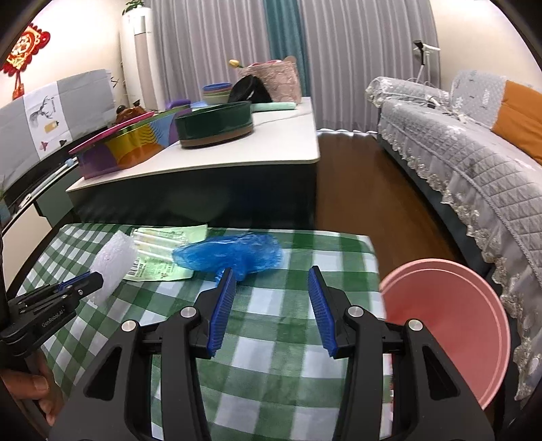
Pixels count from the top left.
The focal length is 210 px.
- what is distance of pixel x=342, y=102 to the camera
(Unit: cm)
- 171.5 cm.
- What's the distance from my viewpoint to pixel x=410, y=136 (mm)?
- About 814 mm from the camera.
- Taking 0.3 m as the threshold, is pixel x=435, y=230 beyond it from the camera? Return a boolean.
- True
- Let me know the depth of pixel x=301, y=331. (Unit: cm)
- Looks like 16.8 cm.
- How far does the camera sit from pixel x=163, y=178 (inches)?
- Close to 10.3 in.
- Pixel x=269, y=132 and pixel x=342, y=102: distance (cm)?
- Estimated: 185.8 cm.
